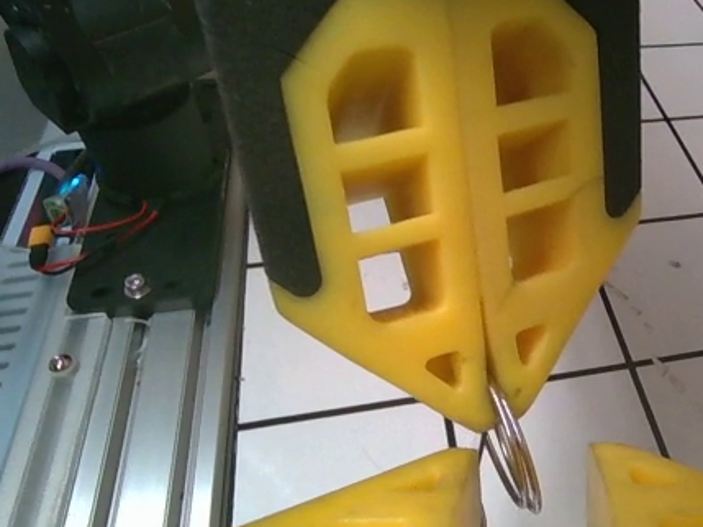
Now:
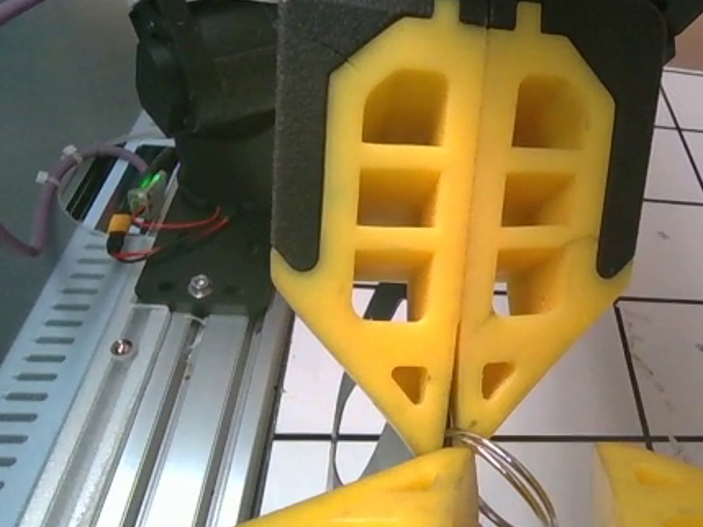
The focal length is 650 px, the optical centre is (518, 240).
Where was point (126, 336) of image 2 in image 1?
[65, 351]
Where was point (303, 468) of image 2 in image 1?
[272, 456]
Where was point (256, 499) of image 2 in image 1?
[226, 496]
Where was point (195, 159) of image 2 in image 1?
[104, 153]
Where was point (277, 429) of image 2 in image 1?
[240, 419]
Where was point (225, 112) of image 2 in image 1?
[119, 93]
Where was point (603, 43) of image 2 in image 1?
moved
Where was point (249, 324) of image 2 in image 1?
[197, 317]
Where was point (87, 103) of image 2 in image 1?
out of view
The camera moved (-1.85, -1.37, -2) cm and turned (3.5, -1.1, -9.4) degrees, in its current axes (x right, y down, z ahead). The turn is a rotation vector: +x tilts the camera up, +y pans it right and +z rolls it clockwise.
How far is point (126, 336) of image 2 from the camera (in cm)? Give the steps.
Same point in image 1: (65, 351)
Lens distortion: small
With the camera's turn undone = (65, 351) rotated by (-3.5, 1.1, 9.4) degrees = (64, 316)
Shift in x = 64 - 126 = -62 px
Pixels from centre = 64 - 518 = -454 px
Depth = (focal length * move right - pixels from centre * move ahead) / shift = (650 * (-1.85) - (-454) * (-2)) / (-62) = (-1202.5 - 908) / (-62) = -2110.5 / (-62) = 34.0 cm
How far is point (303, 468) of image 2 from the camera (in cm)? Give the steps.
Same point in image 1: (272, 456)
Lens distortion: small
With the camera's turn undone = (272, 456) rotated by (-3.5, 1.1, 9.4) degrees = (246, 456)
Shift in x = 246 - 303 = -57 px
Pixels from centre = 246 - 518 = -272 px
Depth = (focal length * move right - pixels from centre * move ahead) / shift = (650 * (-1.85) - (-272) * (-2)) / (-57) = (-1202.5 - 544) / (-57) = -1746.5 / (-57) = 30.6 cm
